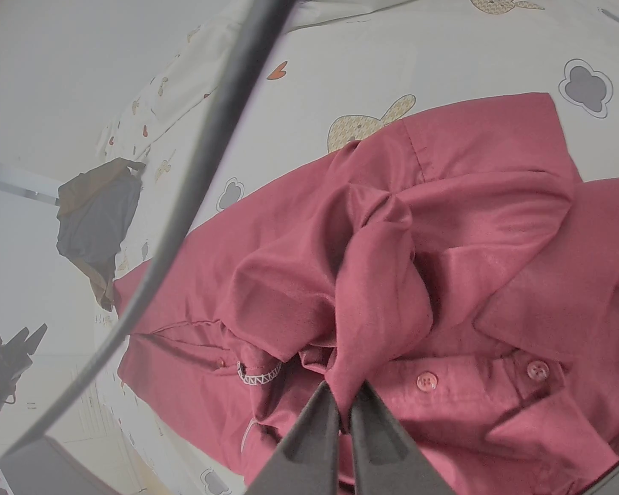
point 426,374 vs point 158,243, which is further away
point 158,243
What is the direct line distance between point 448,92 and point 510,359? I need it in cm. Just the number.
18.5
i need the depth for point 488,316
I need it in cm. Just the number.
8.4
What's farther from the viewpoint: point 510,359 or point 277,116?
point 277,116
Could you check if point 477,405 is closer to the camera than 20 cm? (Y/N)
Y.
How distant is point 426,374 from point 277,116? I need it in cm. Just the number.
27.5
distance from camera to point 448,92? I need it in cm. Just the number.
13.0
